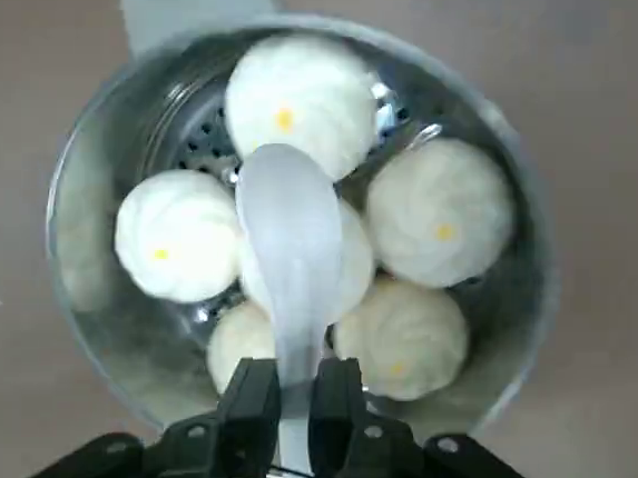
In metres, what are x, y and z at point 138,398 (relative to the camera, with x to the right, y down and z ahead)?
(-0.106, 0.094, 0.253)

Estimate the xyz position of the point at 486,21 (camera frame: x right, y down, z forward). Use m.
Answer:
(0.130, -0.169, 0.333)

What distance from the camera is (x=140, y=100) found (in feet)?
0.726

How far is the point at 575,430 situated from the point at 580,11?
0.404 m

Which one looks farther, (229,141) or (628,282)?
(628,282)

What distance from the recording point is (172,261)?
23.8 centimetres

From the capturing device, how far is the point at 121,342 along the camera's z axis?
25.9 centimetres

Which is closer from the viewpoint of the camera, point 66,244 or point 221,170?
point 66,244

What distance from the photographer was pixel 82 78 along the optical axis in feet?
1.223

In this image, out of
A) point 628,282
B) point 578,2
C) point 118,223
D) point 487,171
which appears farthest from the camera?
point 628,282

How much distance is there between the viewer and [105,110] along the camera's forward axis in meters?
0.196

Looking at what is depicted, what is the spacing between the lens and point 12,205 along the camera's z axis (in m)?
0.421

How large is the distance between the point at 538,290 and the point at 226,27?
0.600ft

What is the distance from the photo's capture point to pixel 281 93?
0.653 ft

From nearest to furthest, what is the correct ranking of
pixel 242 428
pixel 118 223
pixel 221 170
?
1. pixel 242 428
2. pixel 118 223
3. pixel 221 170

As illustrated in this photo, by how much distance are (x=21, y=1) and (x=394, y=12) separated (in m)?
0.305

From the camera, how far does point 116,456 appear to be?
93 mm

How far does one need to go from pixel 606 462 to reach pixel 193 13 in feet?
1.859

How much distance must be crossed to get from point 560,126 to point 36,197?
0.477 m

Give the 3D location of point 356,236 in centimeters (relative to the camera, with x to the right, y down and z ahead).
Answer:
(2.0, -0.1, 22.5)

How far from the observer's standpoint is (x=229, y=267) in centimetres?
24.9

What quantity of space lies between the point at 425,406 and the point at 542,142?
9.50 inches

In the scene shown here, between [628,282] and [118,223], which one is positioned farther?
[628,282]
